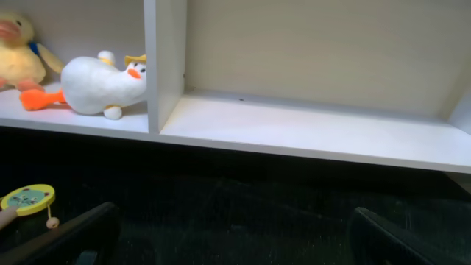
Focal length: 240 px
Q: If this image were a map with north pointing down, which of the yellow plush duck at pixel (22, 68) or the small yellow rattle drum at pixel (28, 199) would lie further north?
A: the small yellow rattle drum
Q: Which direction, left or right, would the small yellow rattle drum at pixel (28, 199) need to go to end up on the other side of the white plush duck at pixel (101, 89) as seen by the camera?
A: right
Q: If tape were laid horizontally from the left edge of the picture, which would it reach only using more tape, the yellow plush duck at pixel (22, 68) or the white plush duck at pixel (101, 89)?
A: the white plush duck
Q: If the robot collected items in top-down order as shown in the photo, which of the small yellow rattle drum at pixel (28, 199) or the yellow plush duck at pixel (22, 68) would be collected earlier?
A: the yellow plush duck
